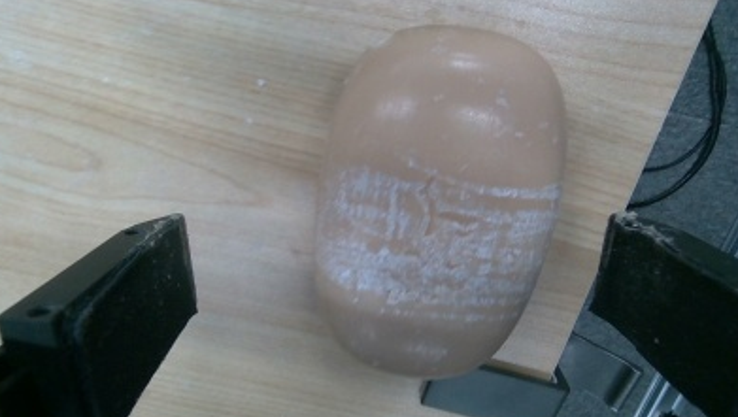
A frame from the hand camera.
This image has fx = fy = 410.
**Question:** Depth estimate for the spot at [100, 233], please.
**Answer:** The distance from the camera to the spot at [100, 233] is 12.8 centimeters.

**Question:** Depth of the spot at [165, 151] from the viewer?
**Answer:** Relative to the camera, the spot at [165, 151] sits at a depth of 11.8 centimeters.

**Question:** Estimate depth: the spot at [391, 340].
**Answer:** In camera coordinates, the spot at [391, 340] has a depth of 10.2 centimeters.

**Question:** closest to cam between the spot at [216, 334] and the spot at [570, 412]?
**Answer:** Weighing the spot at [216, 334] against the spot at [570, 412] for camera distance, the nearer is the spot at [216, 334].

**Question:** What distance is the spot at [270, 27] from the camera at?
**Answer:** The range from the camera to the spot at [270, 27] is 10.5 centimeters.

**Question:** Let me know the depth of the spot at [299, 261].
**Answer:** The image puts the spot at [299, 261] at a depth of 12.6 centimeters.

